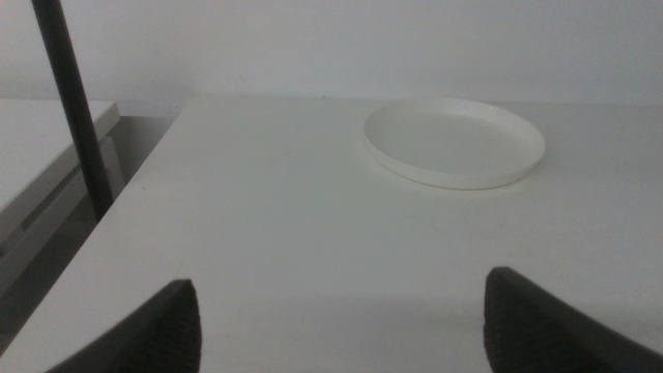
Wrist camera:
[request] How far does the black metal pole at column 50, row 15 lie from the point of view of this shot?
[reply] 13.1 inches
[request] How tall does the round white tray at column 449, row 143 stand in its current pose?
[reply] 0.8 inches
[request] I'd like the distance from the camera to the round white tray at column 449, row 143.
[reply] 20.1 inches
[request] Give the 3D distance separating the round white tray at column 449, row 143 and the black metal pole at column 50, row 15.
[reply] 14.9 inches
